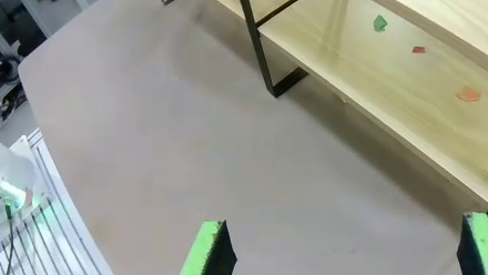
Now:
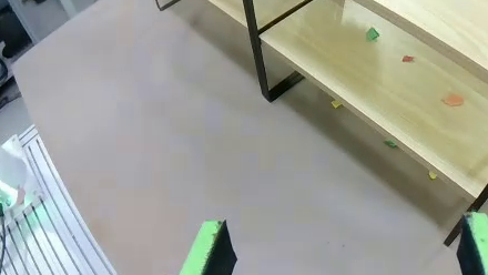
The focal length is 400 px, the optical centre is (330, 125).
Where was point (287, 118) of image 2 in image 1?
[294, 114]
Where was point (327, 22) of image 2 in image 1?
[331, 12]
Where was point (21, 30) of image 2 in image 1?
[36, 28]
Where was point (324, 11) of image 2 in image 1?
[328, 0]
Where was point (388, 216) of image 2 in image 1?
[400, 220]
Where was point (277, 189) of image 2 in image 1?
[282, 191]
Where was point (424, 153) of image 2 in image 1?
[435, 155]
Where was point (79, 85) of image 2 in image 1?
[82, 85]
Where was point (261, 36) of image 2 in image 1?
[259, 28]
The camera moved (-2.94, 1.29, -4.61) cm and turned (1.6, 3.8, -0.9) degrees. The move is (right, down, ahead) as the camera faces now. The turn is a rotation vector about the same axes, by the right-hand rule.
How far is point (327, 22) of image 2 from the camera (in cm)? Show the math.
In image 1: (331, 12)
Lens distortion: small
With the camera's turn undone = (331, 12) rotated by (-1.6, -3.8, 0.9) degrees = (306, 24)
Shift in x = 306 - 327 = -21 px
Pixels from centre = 306 - 330 = -24 px
Depth = (focal length × move right - pixels from centre × move ahead) / shift = (400 × (-2.94) - (-24) × (-4.61)) / (-21) = (-1176 - 110.64) / (-21) = -1286.64 / (-21) = 61.3 cm
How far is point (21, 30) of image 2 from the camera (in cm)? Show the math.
In image 1: (36, 28)
Lens distortion: too large to triangulate
Depth by eye ≈ 183.8 cm
